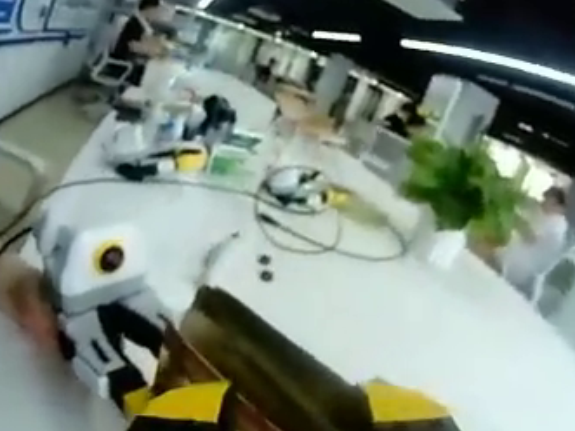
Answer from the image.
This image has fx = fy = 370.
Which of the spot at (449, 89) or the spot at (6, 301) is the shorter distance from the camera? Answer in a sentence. From the camera's viewpoint, the closer of the spot at (449, 89) and the spot at (6, 301) is the spot at (6, 301).
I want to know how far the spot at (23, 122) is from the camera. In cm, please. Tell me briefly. The spot at (23, 122) is at a depth of 274 cm.
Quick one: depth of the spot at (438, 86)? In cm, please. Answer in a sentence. From the lens, the spot at (438, 86) is about 515 cm away.
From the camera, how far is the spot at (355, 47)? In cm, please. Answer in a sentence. The spot at (355, 47) lies at roughly 555 cm from the camera.
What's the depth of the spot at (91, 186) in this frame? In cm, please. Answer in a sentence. The spot at (91, 186) appears at a camera distance of 59 cm.
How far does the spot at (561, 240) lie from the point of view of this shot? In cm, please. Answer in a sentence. Looking through the camera, the spot at (561, 240) is about 226 cm away.
